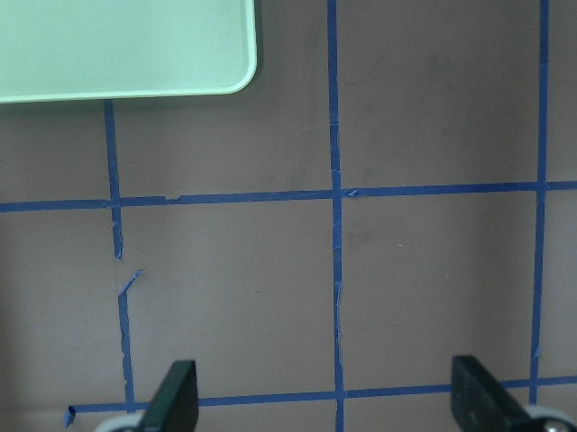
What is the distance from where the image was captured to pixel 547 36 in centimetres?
46.0

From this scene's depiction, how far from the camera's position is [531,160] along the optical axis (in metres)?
0.475

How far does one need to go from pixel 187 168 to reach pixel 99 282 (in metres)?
0.161

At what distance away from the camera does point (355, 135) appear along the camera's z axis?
46.3 centimetres

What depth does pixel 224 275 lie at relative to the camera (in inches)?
18.62

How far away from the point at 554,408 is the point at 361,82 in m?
0.460

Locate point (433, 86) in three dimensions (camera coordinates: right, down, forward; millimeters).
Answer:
(158, -144, 461)

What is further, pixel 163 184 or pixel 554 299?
pixel 554 299

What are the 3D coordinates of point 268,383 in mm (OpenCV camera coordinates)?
(-25, 195, 490)

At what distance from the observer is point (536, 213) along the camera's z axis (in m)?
0.483

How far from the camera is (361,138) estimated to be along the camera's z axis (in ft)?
1.521

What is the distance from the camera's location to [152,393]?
1.587 ft

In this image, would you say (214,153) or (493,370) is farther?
(493,370)

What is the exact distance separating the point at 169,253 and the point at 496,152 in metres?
0.385

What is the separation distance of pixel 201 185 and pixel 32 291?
0.730 feet

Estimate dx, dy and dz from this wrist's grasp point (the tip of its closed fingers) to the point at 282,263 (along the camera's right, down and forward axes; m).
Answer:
(-0.020, -0.006, 0.314)

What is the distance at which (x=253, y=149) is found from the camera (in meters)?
0.459

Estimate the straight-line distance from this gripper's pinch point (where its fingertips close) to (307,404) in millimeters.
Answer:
373

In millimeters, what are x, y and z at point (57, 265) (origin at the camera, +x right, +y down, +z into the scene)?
(-257, 54, 462)

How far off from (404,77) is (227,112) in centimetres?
19.7

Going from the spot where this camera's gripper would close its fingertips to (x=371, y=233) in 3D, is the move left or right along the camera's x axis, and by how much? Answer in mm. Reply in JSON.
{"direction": "right", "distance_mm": 81}

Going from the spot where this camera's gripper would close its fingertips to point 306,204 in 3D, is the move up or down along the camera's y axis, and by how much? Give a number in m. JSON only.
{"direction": "up", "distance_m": 0.072}

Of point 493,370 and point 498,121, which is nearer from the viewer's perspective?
point 498,121

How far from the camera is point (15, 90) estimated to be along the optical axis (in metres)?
0.438

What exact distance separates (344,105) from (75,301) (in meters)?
0.370
